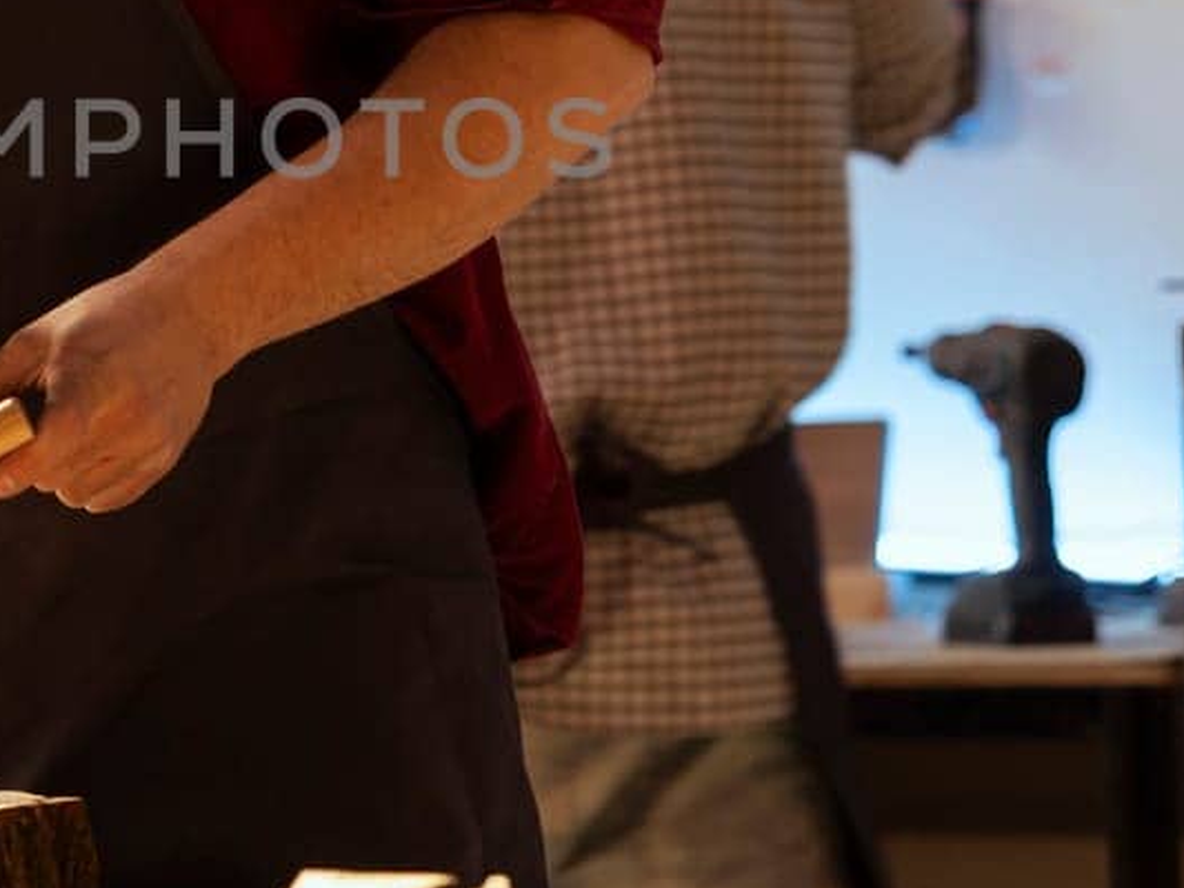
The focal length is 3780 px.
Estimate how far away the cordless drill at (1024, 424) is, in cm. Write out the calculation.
Edge pixels: (996, 321), (1010, 647)
Real size ≈ 32.6 cm
Size in pixels = sqrt((1010 - 996)^2 + (647 - 321)^2) = 326 px
Distance = focal length * real size / size in pixels = 3780 * 32.6 / 326 = 378.0 cm
